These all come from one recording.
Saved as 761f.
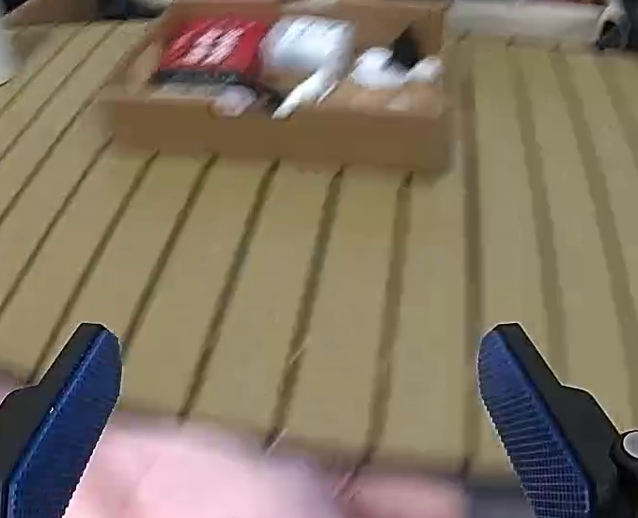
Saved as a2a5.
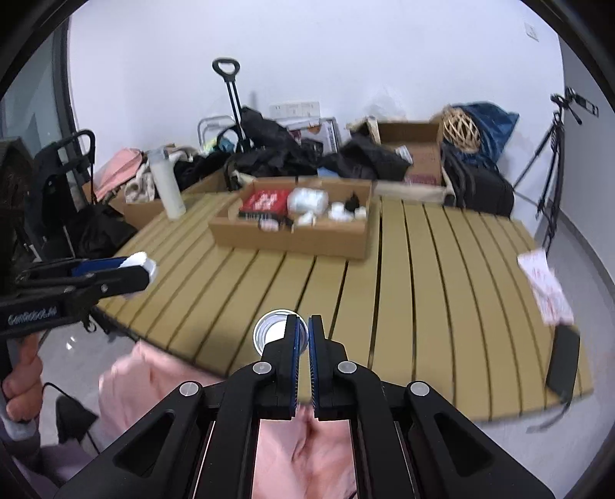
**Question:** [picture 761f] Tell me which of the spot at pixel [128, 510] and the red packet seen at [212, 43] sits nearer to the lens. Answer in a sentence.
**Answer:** The spot at pixel [128, 510] is closest.

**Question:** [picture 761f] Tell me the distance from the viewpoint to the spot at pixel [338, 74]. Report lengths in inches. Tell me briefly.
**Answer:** Estimated at 22.6 inches.

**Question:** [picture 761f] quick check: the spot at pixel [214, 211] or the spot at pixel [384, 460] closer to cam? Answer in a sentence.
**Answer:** Pretty sure it's the spot at pixel [384, 460].

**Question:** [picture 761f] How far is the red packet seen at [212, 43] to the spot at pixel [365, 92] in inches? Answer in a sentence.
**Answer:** That's roughly 7.0 inches.

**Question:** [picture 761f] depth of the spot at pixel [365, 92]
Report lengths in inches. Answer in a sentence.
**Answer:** It's about 22.6 inches away.

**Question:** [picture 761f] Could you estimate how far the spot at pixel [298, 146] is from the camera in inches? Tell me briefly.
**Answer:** Maybe 18.9 inches.

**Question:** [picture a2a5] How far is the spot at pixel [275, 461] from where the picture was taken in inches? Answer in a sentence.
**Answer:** The camera is 6.6 inches from the spot at pixel [275, 461].

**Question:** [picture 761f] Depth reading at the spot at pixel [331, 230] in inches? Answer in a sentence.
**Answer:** The spot at pixel [331, 230] sits about 17.8 inches away.

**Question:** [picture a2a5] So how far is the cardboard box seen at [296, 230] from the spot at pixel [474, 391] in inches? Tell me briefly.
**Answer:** About 14.7 inches apart.

